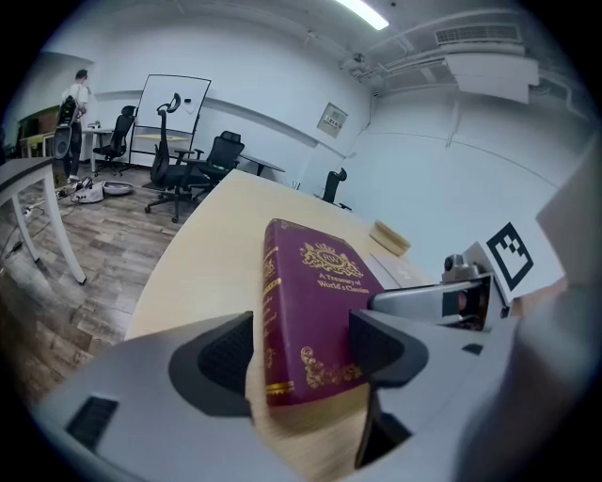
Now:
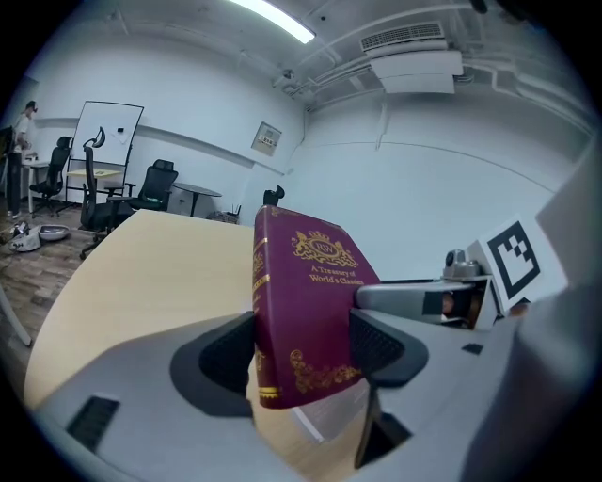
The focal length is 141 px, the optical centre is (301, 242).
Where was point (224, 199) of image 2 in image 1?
[286, 174]
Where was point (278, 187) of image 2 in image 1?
[342, 170]
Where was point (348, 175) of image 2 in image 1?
[414, 168]
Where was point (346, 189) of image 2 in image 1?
[411, 182]
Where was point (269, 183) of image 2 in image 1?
[332, 164]
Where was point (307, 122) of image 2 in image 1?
[373, 107]
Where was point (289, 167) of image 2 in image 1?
[352, 150]
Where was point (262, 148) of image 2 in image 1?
[327, 129]
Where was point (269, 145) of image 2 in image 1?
[334, 126]
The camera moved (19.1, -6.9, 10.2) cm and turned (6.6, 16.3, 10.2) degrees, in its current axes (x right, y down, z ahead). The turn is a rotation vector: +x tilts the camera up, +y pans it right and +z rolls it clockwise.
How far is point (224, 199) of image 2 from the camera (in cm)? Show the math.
Match in image 1: (286, 174)
Lens distortion: too large to triangulate
Depth ≈ 238.8 cm
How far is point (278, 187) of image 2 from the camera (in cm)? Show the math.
Match in image 1: (342, 170)
Lens distortion: too large to triangulate
Depth ≈ 197.6 cm
